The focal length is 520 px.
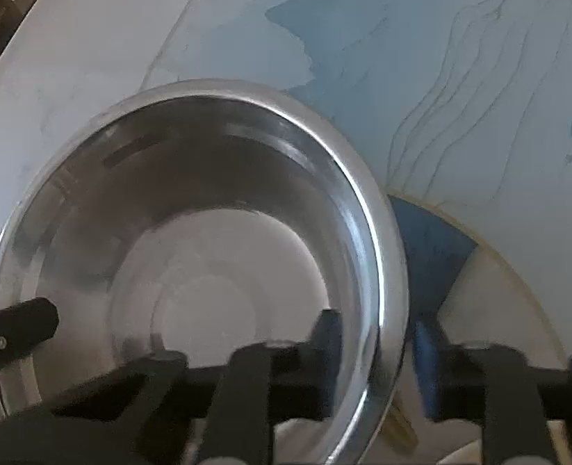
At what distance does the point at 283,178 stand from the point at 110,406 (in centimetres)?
12.7

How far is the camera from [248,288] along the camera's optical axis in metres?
0.21

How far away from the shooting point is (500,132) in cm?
22.0

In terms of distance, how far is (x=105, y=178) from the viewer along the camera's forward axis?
0.21 metres

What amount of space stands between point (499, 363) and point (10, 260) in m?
0.20

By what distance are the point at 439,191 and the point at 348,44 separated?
101 mm

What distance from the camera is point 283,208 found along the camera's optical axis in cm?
20.2

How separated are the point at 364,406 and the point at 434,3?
22.1cm

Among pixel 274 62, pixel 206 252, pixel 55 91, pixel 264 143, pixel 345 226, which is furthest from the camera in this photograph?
pixel 55 91

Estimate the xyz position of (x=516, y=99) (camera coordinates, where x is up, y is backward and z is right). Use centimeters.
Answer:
(6.4, -22.3, 10.8)

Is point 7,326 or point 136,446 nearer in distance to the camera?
point 136,446

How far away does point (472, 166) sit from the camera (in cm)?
21.9

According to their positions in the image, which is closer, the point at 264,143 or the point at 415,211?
the point at 264,143

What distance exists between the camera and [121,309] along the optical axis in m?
0.22

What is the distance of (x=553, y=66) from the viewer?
0.729 feet

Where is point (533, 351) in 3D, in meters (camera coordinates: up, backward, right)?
(-0.049, -0.185, 0.096)

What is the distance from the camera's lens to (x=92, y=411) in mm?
79

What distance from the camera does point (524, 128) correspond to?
8.53 inches

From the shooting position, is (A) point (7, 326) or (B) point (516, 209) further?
(B) point (516, 209)

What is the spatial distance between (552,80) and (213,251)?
179 millimetres

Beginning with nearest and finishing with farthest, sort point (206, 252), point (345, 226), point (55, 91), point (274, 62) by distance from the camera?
point (345, 226)
point (206, 252)
point (274, 62)
point (55, 91)

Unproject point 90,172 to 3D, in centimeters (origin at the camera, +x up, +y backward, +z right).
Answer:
(2.5, -21.1, -8.5)

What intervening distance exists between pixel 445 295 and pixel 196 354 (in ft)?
0.34
